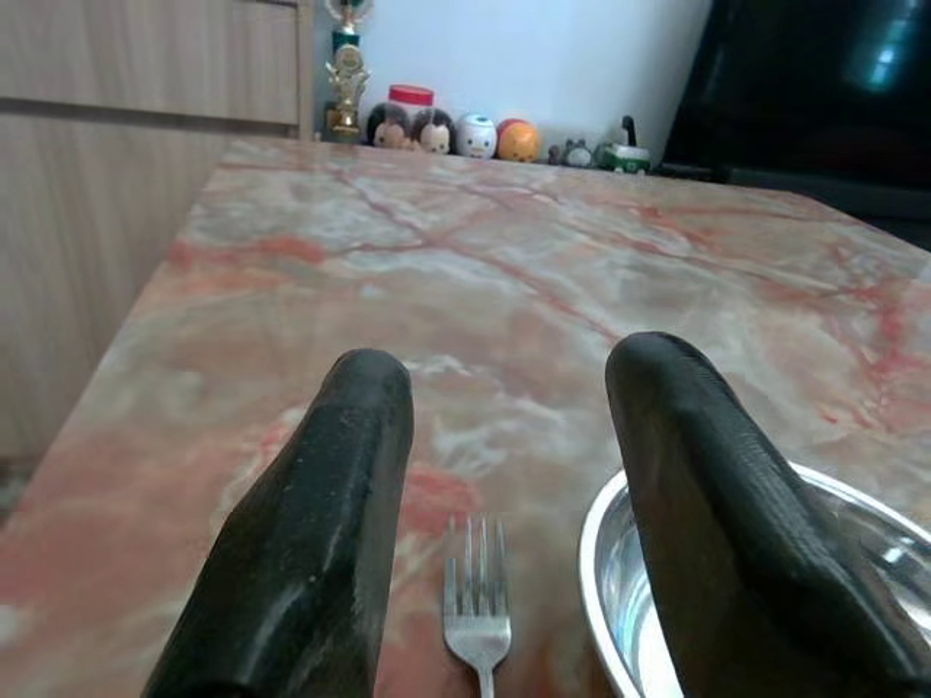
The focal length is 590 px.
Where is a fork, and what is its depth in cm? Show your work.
Location: (476, 617)
Edges: (442, 605), (509, 605)
Span in pixels = 509 - 442 = 67 px
Real span: about 2.4 cm
Distance = focal length * real span / span in pixels = 590 * 2.4 / 67 = 21.1 cm
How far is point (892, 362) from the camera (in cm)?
42.1
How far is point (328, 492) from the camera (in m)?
0.063
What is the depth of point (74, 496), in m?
0.222
